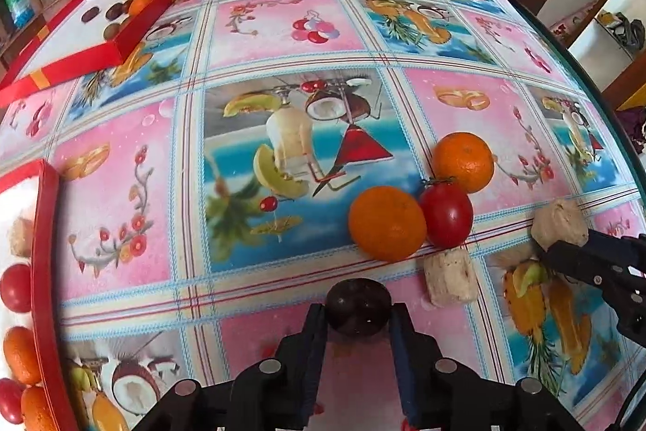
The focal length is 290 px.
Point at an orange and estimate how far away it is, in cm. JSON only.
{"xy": [385, 219], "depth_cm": 11.9}
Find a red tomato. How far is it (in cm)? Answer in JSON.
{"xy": [444, 202], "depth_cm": 13.0}
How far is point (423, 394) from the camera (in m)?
0.070
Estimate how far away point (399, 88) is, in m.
0.184
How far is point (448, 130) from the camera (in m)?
0.179
